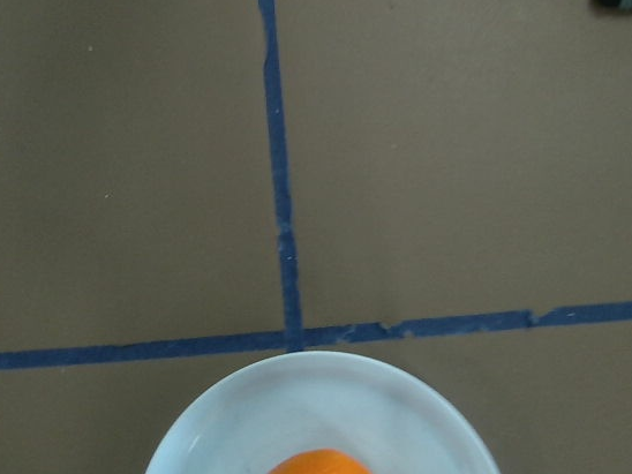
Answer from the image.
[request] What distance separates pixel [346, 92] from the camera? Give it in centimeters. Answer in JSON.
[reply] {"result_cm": 31.3}
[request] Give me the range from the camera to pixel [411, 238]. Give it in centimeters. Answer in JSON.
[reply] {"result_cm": 29.9}
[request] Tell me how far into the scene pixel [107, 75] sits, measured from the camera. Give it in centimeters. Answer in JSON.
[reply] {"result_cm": 32.2}
